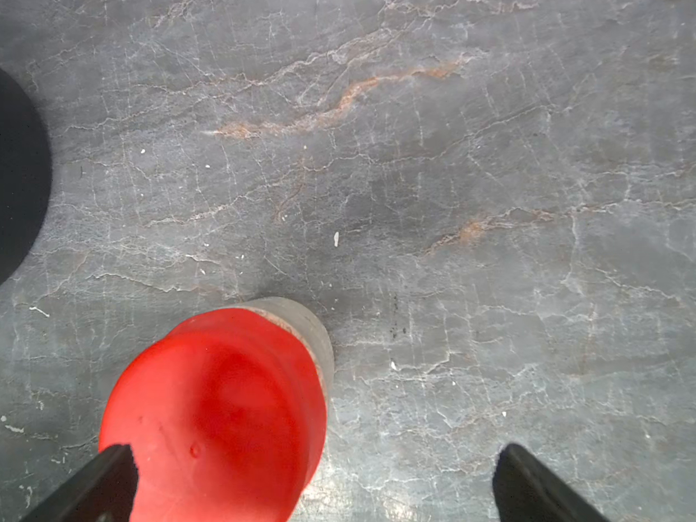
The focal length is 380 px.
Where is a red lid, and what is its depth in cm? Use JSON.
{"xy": [216, 406], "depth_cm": 11.1}
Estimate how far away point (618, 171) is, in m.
0.233
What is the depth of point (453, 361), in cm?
23.3
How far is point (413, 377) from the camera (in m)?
0.234
